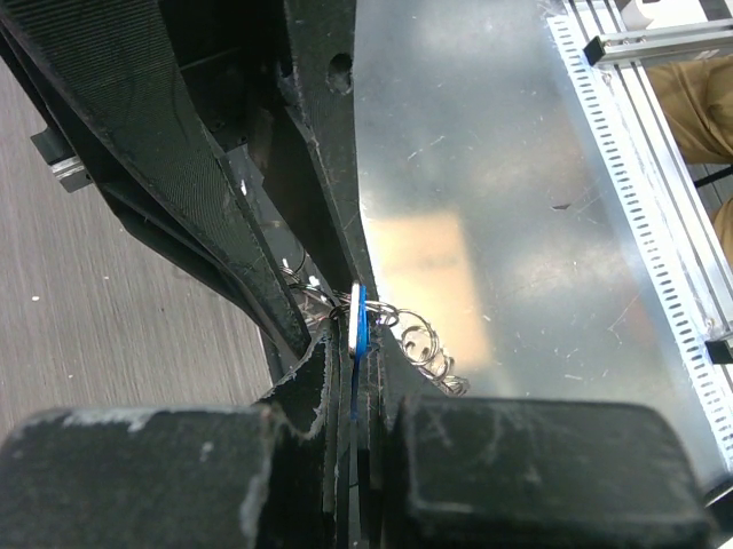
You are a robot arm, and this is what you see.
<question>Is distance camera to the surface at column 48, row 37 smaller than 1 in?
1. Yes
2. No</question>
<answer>2</answer>
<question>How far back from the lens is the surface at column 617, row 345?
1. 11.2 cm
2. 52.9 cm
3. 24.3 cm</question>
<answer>2</answer>
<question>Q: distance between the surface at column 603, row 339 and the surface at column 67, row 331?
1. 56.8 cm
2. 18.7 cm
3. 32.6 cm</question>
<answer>1</answer>
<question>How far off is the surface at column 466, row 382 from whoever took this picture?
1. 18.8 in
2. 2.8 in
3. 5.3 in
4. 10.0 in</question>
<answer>1</answer>
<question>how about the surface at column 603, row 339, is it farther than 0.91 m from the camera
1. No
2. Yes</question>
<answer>1</answer>
